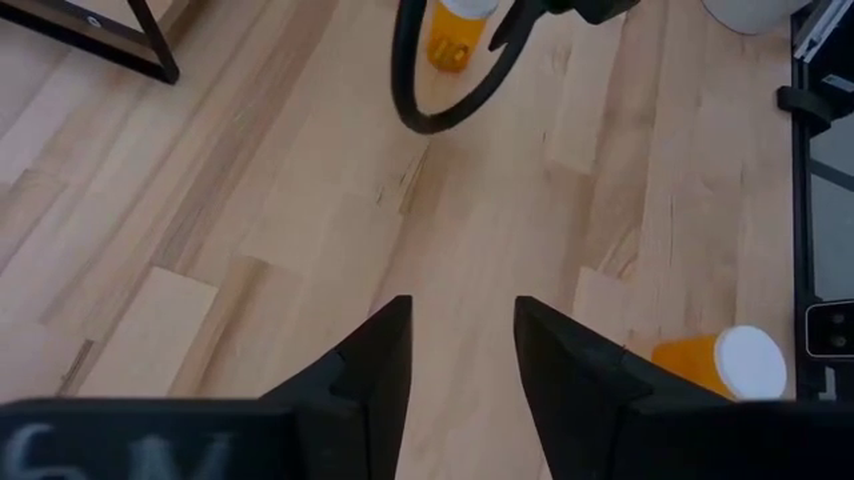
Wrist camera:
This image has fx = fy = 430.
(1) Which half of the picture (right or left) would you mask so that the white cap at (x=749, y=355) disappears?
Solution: right
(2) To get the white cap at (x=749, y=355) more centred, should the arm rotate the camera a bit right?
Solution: yes
